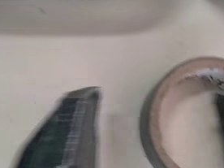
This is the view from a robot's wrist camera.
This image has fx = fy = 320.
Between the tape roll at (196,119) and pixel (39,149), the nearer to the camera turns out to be pixel (39,149).
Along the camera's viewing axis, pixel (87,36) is 12 cm out.
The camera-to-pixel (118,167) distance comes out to 11 cm.
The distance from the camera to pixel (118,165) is 11 cm.
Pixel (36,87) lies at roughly 12 cm from the camera.
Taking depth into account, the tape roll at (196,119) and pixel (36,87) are 6 cm apart.
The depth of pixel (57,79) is 12 cm.
